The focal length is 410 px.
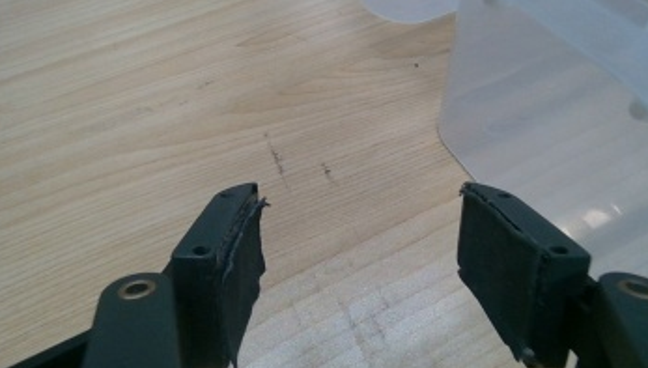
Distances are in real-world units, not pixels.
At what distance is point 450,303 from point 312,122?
0.116 m

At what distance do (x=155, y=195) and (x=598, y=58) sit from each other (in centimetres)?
18.7

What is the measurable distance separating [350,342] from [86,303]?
0.114m

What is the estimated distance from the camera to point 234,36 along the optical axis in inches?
10.57

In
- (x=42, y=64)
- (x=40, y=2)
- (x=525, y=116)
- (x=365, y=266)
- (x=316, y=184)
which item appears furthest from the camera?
(x=40, y=2)

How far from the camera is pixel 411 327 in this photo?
15.8 centimetres

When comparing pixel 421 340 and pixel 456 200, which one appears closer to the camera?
pixel 421 340

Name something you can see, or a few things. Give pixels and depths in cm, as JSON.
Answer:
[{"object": "bin wall", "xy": [568, 114], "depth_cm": 12.8}]

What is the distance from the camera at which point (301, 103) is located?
23.0 cm

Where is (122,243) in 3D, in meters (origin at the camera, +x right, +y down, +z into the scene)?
(-0.094, 0.028, 0.188)

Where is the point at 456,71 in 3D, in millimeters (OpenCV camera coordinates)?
(57, -48, 176)

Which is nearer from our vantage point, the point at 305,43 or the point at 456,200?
the point at 456,200

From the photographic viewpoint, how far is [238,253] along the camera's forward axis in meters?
0.082

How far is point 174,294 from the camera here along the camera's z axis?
7.0cm

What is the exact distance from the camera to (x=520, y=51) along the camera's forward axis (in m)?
0.136

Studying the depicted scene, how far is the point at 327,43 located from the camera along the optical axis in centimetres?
25.7

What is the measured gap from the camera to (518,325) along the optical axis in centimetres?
7.8

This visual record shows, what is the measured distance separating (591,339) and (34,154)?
261mm
